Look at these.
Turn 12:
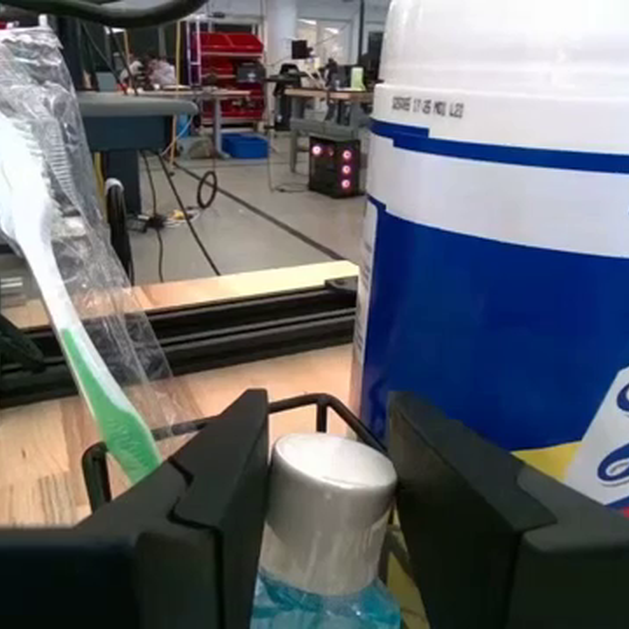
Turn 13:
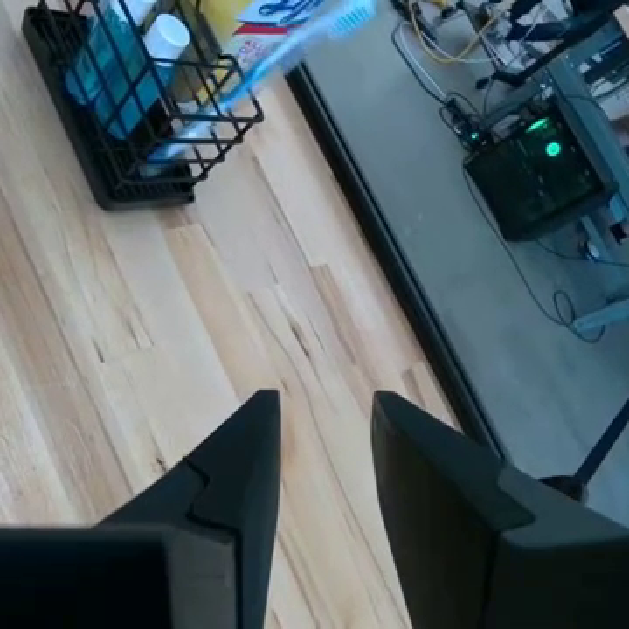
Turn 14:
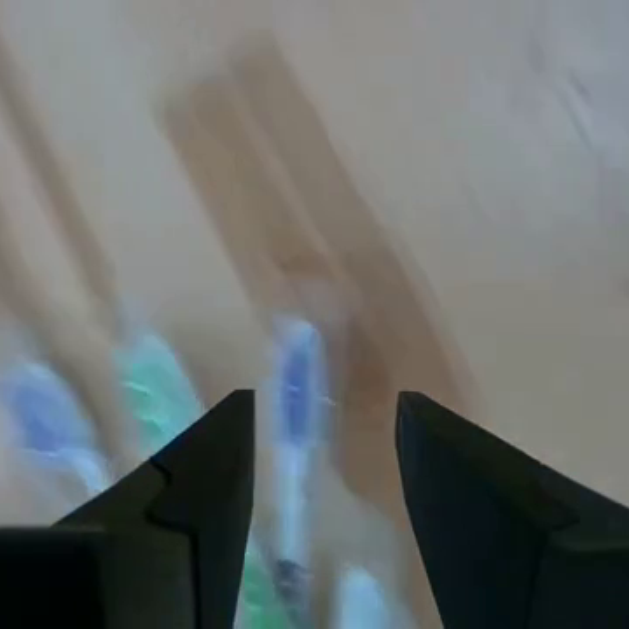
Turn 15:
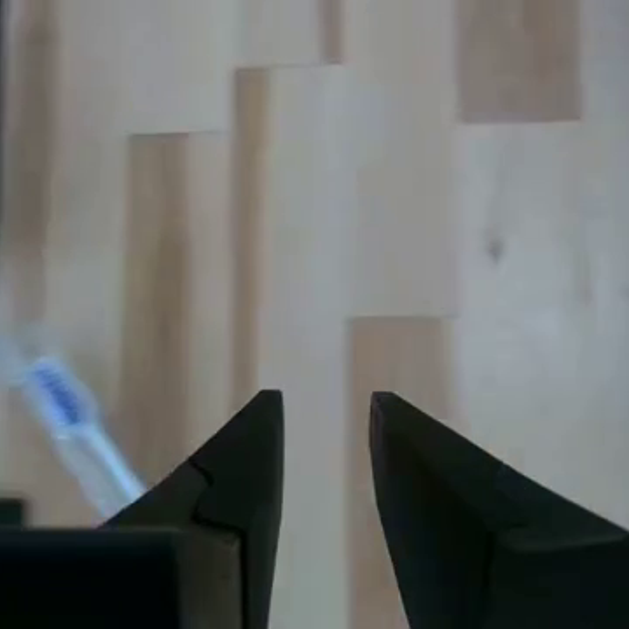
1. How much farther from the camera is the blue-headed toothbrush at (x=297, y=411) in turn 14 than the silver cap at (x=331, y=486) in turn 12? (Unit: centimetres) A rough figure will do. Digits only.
6
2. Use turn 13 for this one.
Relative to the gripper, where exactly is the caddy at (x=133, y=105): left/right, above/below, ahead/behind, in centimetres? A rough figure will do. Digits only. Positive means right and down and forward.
[-10, -5, +29]
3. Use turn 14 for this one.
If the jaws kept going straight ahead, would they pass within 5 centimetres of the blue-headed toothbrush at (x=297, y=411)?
yes
